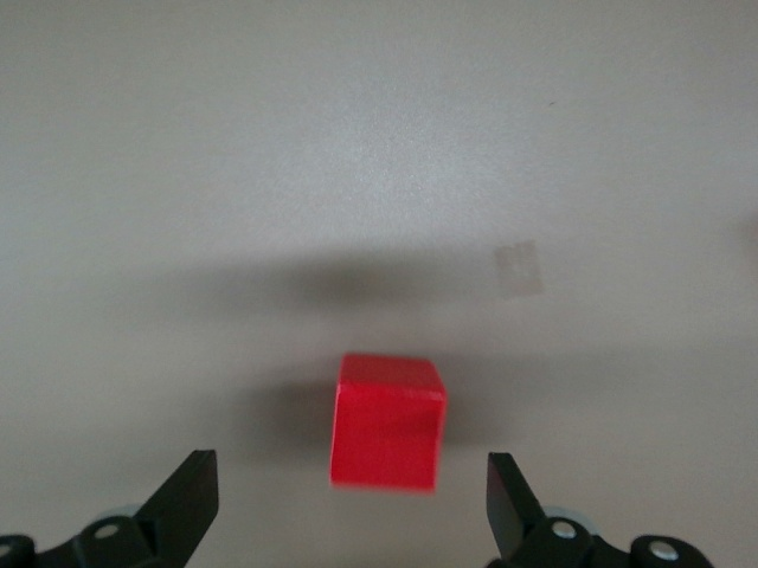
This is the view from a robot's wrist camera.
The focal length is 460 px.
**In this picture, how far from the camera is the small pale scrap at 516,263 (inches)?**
9.9 in

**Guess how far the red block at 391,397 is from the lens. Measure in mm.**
202 mm

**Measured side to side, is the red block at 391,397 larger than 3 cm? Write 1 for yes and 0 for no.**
1

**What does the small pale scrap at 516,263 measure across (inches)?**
0.9 in

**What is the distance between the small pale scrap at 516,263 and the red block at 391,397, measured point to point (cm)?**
10.5 cm

